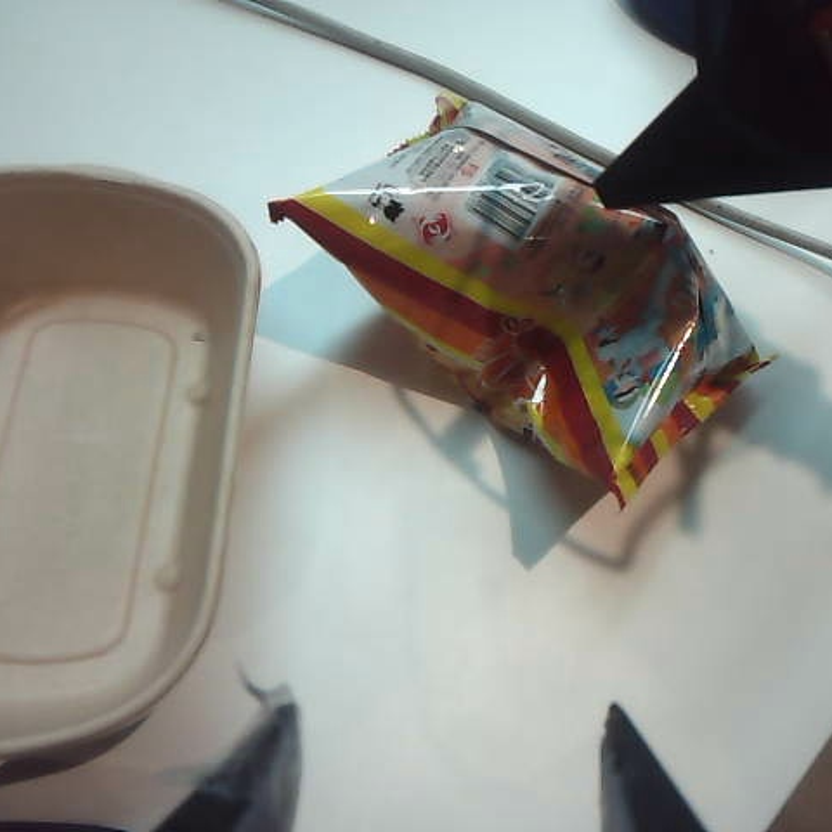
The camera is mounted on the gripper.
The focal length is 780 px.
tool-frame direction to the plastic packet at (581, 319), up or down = down
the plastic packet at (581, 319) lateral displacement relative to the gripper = right 0.028 meters
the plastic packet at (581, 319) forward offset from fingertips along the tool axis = 0.201 meters
